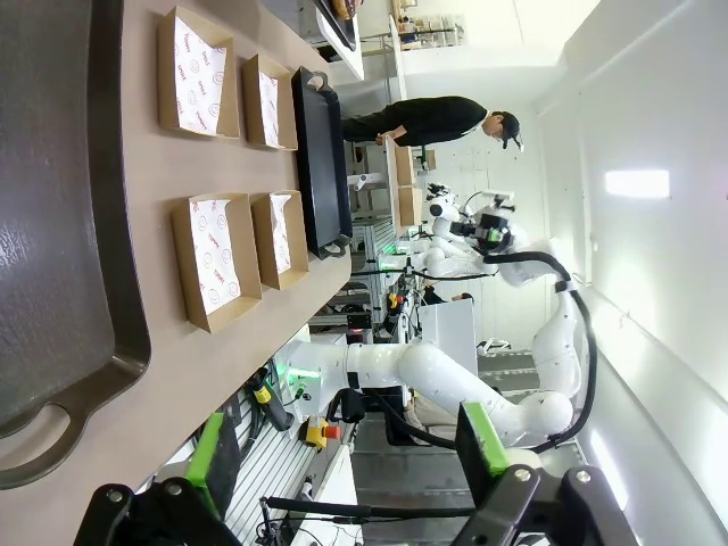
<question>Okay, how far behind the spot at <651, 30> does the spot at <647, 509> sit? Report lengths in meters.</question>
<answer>Roughly 0.46 m.</answer>
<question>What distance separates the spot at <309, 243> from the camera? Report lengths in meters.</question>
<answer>Roughly 0.81 m.</answer>
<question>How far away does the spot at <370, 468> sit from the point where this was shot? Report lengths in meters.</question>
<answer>Roughly 4.13 m.</answer>
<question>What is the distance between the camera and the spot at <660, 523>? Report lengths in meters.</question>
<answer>Roughly 2.11 m.</answer>
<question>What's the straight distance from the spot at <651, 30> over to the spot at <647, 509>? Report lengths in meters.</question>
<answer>Roughly 3.57 m.</answer>
